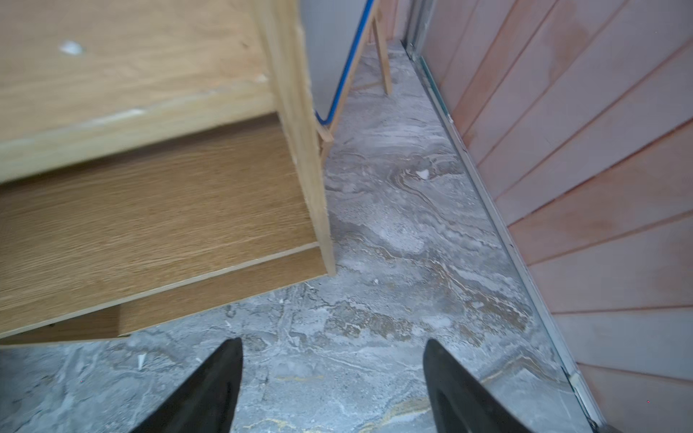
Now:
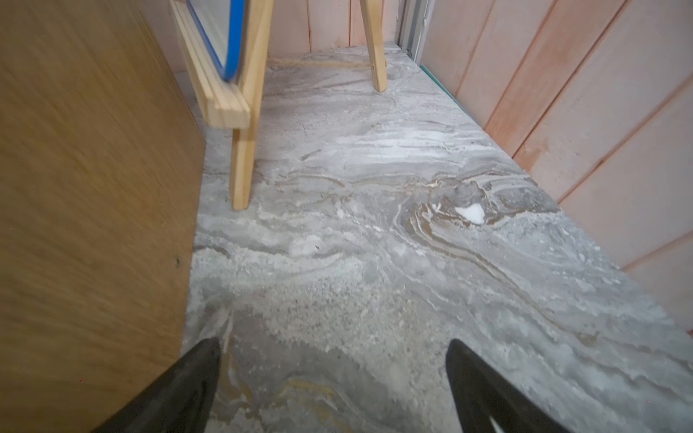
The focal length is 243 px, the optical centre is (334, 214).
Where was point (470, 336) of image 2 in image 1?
[410, 221]
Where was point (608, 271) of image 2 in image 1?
[472, 199]
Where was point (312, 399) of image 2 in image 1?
[355, 238]
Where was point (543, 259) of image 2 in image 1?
[447, 195]
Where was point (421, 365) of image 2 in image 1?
[391, 229]
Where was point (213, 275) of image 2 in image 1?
hidden
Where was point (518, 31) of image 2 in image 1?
[468, 65]
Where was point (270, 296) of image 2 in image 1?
[337, 207]
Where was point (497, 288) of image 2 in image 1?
[425, 205]
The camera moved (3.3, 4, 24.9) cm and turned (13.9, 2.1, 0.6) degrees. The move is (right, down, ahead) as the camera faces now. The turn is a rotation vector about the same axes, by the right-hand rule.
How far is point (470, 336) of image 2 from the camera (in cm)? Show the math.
In image 1: (410, 221)
Lens distortion: small, but non-square pixels can throw off triangulation
Depth ≈ 14.3 cm
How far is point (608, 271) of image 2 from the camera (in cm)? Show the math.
In image 1: (472, 199)
Lens distortion: small
Without the rotation = (472, 199) rotated by (-13.9, -2.1, -0.6) degrees = (462, 257)
Parallax in x = 462 - 608 = -146 px
Pixels from centre = 462 - 334 = 128 px
Depth = (focal length × move right - pixels from centre × move ahead) / parallax = (243 × 3.3 - 128 × 24.9) / (-146) = (801.9 - 3187.2) / (-146) = -2385.3 / (-146) = 16.3 cm
